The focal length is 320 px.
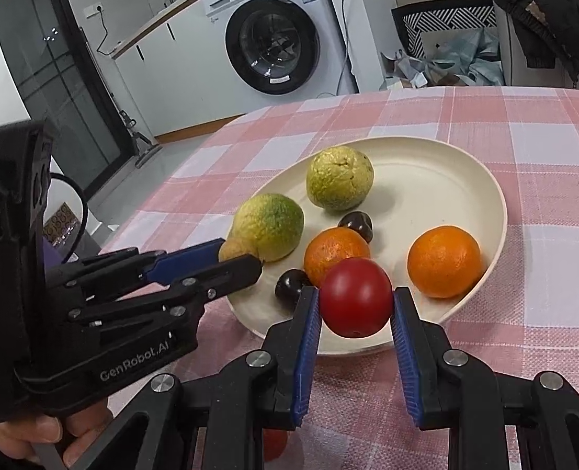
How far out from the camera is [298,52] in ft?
4.789

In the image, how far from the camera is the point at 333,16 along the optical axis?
4.193 feet

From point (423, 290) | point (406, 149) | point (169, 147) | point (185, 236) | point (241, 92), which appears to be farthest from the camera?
point (169, 147)

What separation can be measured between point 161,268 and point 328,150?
0.146 metres

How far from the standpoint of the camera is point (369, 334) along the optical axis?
4.93 inches

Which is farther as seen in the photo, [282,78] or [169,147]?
[169,147]

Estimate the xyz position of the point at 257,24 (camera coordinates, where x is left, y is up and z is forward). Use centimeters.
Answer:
(22.5, 110.0, 143.3)

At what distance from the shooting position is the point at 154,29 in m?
1.823

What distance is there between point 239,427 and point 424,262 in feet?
0.443

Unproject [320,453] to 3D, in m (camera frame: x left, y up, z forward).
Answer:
(-0.010, -0.111, 0.135)

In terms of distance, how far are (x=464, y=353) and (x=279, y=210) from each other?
0.159m

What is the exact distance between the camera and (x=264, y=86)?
5.270ft

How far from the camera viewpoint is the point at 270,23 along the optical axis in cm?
141.2

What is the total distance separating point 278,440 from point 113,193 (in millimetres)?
2669

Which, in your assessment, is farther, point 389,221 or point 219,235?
point 219,235

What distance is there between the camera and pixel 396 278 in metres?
0.192

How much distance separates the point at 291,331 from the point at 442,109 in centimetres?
34.7

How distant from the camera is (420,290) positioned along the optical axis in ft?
0.562

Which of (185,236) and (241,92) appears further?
(241,92)

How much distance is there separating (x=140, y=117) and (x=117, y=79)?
435mm

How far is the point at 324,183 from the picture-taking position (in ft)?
0.753

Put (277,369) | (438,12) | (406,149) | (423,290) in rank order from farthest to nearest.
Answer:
(438,12), (406,149), (423,290), (277,369)

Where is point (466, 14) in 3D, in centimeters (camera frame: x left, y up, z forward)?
(-89.2, 120.0, 122.7)
